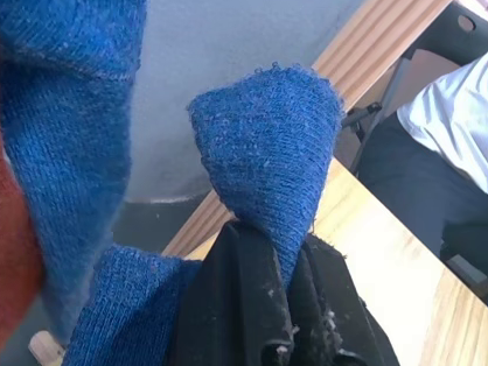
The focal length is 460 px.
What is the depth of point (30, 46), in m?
0.078
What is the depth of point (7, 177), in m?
0.095
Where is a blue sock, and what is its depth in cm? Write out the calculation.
Location: (265, 131)
Edges: (222, 200), (332, 148)
Size in the image = sqrt((332 - 222)**2 + (200 - 148)**2) = 122 px
Actual size ~ 2.4 cm
Depth = focal length * actual size / size in the image = 460 * 2.4 / 122 = 9.0 cm
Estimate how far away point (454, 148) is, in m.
0.882
